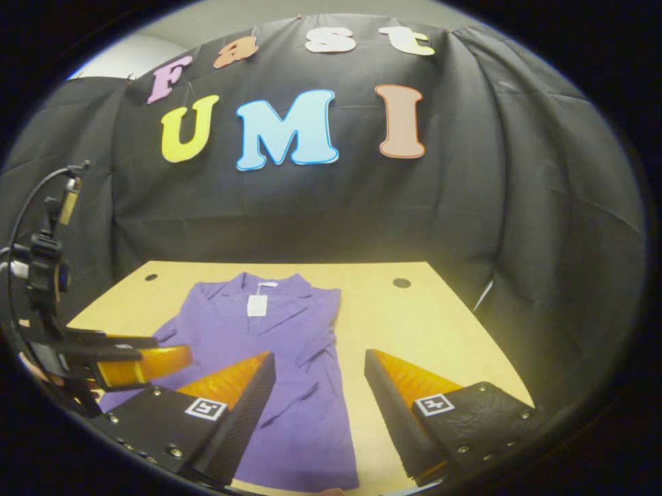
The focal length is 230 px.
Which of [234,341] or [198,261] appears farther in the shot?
[198,261]

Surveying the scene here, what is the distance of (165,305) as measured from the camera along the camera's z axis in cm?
43.6

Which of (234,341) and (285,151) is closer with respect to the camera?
(234,341)

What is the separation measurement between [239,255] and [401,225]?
0.576 m

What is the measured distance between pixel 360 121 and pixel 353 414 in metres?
0.786

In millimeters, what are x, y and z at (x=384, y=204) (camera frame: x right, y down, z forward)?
(170, -157, 676)

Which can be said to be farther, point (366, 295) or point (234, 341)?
point (366, 295)

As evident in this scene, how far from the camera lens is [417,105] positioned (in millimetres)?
537

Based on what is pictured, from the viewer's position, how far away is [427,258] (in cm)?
74.4

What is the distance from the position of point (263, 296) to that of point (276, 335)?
0.155 metres

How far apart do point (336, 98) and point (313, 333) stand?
72.7 cm

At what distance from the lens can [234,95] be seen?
1.759 ft

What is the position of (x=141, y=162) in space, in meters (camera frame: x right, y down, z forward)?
(-0.804, -0.432, 0.617)

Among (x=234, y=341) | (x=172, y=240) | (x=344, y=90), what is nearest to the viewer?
(x=234, y=341)

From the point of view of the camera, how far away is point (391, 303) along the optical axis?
499 millimetres

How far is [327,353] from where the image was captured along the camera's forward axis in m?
0.328

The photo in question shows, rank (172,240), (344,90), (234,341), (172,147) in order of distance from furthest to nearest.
(172,240)
(172,147)
(344,90)
(234,341)

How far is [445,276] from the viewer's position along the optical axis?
0.723 m

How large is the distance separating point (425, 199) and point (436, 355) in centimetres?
53.8

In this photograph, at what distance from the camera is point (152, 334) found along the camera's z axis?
0.321 meters

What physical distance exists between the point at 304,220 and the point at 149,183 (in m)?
0.696

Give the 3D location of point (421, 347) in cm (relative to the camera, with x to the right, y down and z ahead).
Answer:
(17.2, 20.8, 34.9)

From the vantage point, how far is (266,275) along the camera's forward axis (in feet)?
2.069
